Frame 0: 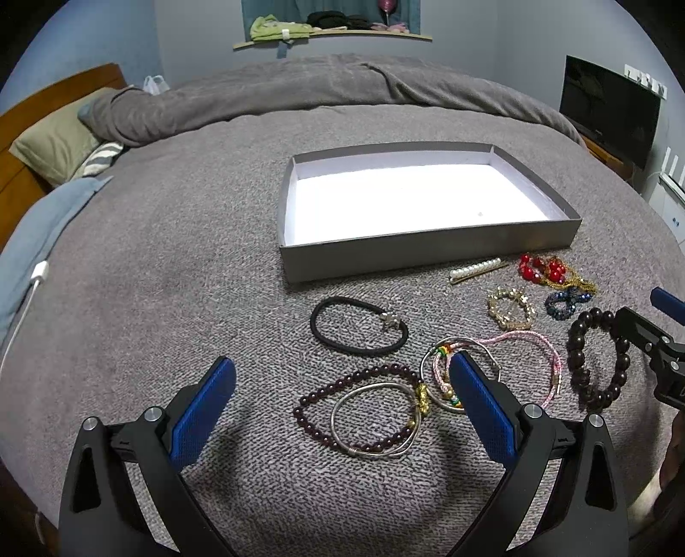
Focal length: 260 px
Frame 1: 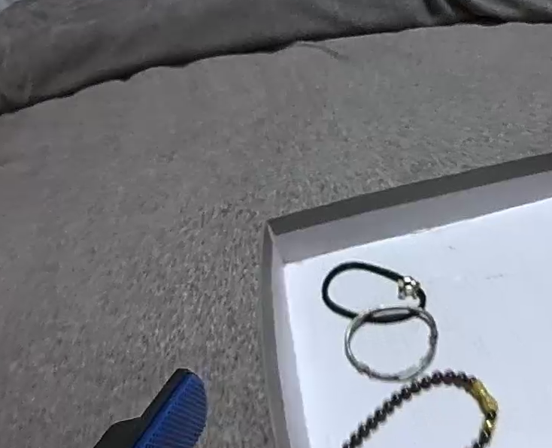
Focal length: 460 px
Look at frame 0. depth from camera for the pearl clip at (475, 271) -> 0.191 metres
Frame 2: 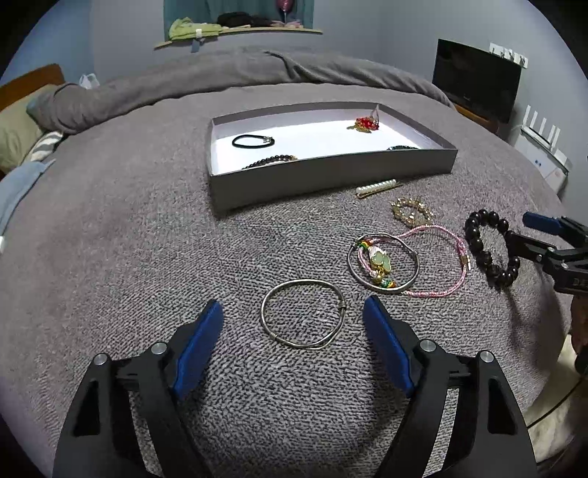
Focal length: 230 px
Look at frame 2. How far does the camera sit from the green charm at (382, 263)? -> 0.140 metres
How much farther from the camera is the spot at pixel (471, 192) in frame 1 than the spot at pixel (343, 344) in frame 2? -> 0.170 metres
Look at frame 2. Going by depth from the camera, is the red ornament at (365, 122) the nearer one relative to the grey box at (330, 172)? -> nope
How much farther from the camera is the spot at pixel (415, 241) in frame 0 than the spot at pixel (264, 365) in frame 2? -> 0.080 metres
